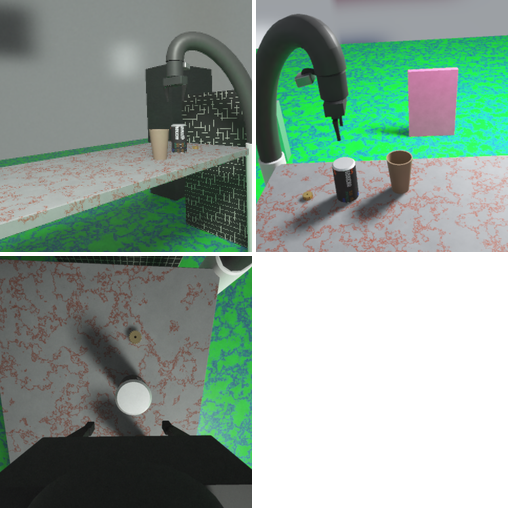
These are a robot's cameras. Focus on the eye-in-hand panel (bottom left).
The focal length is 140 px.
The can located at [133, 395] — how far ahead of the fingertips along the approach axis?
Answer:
10.2 cm forward.
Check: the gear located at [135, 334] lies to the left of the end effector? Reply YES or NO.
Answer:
NO
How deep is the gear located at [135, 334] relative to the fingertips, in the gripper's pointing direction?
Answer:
The gear located at [135, 334] is 20.9 cm ahead.
